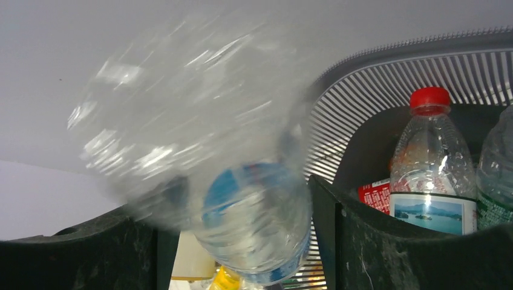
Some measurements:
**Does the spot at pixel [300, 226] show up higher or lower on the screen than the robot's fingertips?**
Lower

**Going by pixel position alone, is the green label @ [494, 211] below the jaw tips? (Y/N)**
Y

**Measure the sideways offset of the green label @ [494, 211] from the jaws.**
Right 18.3 centimetres

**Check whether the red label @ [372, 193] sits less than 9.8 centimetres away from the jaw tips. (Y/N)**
N

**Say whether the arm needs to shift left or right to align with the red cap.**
Right

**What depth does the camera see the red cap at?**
24.1 centimetres

